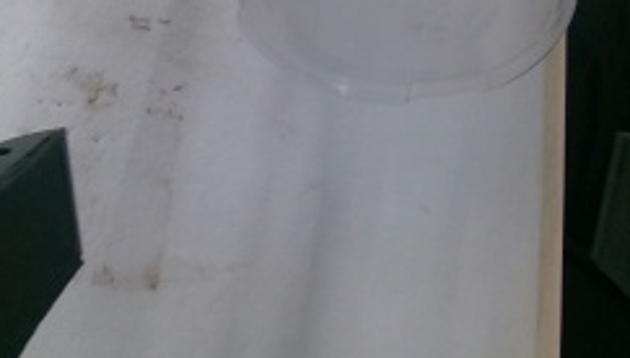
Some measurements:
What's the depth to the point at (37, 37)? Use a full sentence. The depth of the point at (37, 37) is 8.2 inches.
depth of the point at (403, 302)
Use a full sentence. The point at (403, 302) lies at roughly 8.2 inches from the camera.
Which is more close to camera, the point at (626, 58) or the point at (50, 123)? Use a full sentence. Out of the point at (626, 58) and the point at (50, 123), closest to the camera is the point at (50, 123).
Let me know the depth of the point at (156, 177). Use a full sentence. The picture puts the point at (156, 177) at a depth of 8.1 inches.
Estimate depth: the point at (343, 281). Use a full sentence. The depth at the point at (343, 281) is 8.2 inches.
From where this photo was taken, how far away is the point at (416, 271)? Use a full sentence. The point at (416, 271) has a depth from the camera of 8.3 inches.
